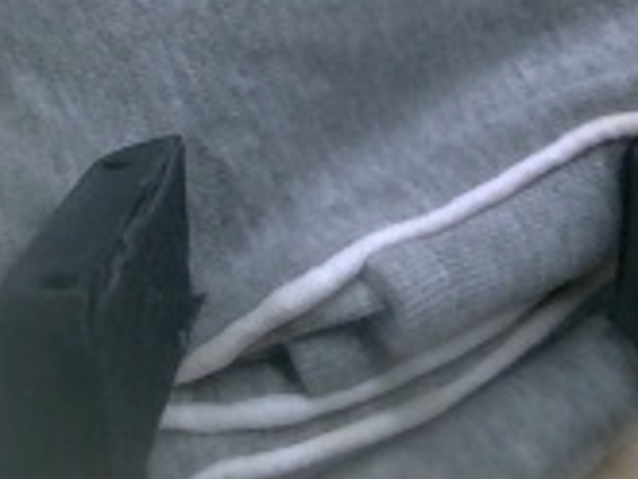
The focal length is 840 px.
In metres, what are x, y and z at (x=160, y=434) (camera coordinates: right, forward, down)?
(-0.016, 0.089, 0.020)

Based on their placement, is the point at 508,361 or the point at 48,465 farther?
the point at 508,361

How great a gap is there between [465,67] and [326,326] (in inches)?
1.33

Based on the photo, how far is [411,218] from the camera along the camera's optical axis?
89mm

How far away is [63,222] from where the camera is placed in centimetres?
7.5

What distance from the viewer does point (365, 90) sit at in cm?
9.4

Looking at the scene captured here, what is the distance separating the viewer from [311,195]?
9.3 centimetres

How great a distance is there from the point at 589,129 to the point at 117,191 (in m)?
0.051

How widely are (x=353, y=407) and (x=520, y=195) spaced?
2.9 cm

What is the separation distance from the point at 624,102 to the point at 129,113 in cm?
5.5

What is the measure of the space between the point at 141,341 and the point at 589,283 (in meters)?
0.052

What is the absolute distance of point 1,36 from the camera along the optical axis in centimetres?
9.0

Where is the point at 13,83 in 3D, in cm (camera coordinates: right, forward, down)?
(-3.3, 9.0, -1.7)

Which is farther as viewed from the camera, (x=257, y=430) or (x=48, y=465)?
(x=257, y=430)

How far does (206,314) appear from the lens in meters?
0.090

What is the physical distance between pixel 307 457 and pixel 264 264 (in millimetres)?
20

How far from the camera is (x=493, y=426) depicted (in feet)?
0.308

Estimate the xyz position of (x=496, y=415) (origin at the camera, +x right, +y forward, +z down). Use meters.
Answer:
(0.020, 0.095, 0.019)

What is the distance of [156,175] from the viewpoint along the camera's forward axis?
0.082 meters

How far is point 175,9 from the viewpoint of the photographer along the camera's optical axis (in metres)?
0.091
